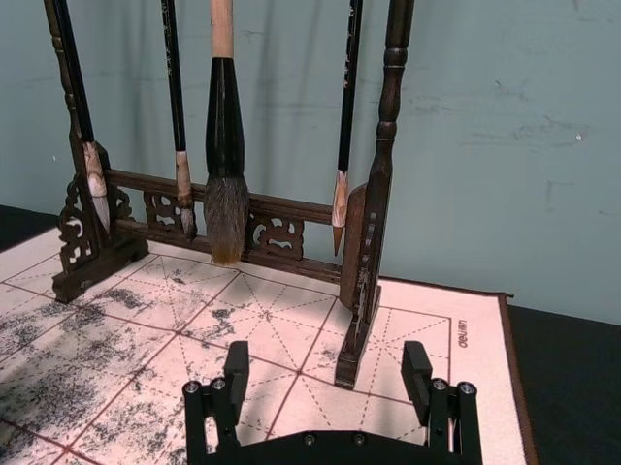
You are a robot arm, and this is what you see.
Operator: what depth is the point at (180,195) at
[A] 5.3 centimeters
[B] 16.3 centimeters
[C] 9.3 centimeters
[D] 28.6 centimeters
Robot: [D] 28.6 centimeters
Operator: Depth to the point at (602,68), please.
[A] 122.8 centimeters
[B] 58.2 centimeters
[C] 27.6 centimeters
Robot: [C] 27.6 centimeters
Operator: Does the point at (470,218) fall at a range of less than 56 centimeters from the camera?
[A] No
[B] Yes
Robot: [B] Yes
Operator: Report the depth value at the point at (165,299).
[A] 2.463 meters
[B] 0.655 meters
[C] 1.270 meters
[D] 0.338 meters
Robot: [D] 0.338 meters
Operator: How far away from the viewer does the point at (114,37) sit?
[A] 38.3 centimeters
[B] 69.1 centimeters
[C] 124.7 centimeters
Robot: [A] 38.3 centimeters
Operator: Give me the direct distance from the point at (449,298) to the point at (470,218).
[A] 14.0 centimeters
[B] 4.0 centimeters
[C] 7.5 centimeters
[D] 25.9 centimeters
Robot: [C] 7.5 centimeters
